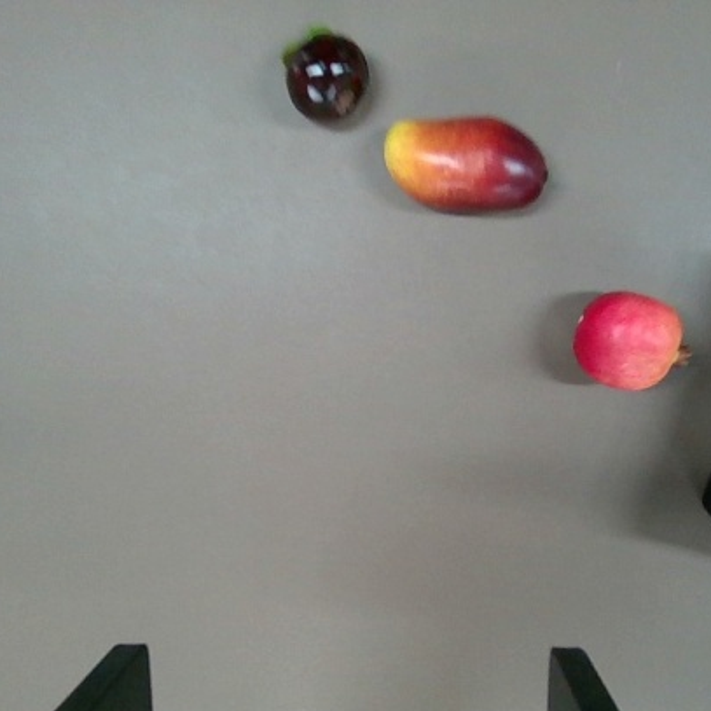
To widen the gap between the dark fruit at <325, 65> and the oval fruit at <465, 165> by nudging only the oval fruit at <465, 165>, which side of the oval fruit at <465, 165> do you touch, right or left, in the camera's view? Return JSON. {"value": "left"}
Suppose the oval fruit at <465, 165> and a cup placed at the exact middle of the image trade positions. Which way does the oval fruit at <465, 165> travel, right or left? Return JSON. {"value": "left"}
